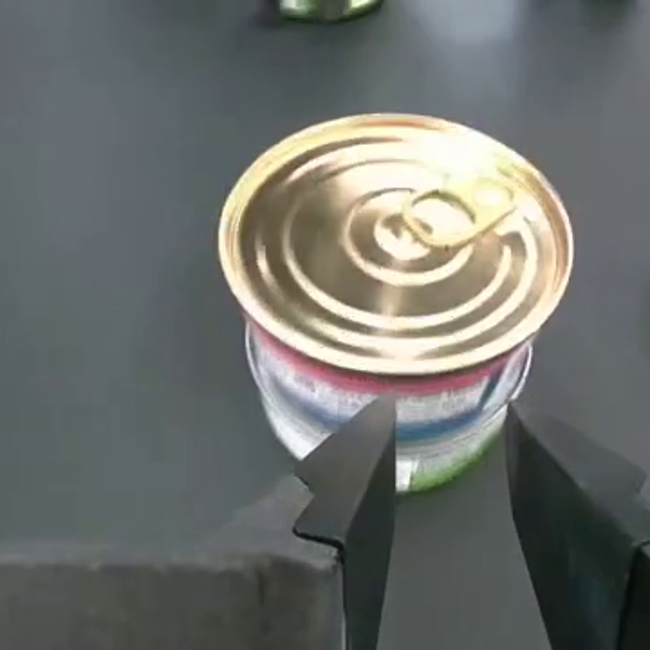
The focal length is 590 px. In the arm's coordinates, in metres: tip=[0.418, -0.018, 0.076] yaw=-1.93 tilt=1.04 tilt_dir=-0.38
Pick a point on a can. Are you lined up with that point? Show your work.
Can: at (396, 235)
Going straight down, the gripper lands at: (425, 566)
Offset right in the picture ≈ -0.012 m
Offset up in the picture ≈ 0.057 m
Picture right, in the arm's axes = (cos(yaw), sin(yaw)) = (cos(-1.93), sin(-1.93)) = (-0.352, -0.936)
Picture up, in the arm's axes = (-sin(yaw), cos(yaw)) = (0.936, -0.352)
Move = offset right × picture right + offset up × picture up = -0.012 × (-0.352, -0.936) + 0.057 × (0.936, -0.352) = (0.058, -0.009) m
Target = tip + move = (0.418, -0.018) + (0.058, -0.009) = (0.476, -0.027) m
Length of the move = √(0.058² + (-0.009)²) = 0.059 m
Lined up (within 0.02 m)? 0.059 ≥ 0.02, so no
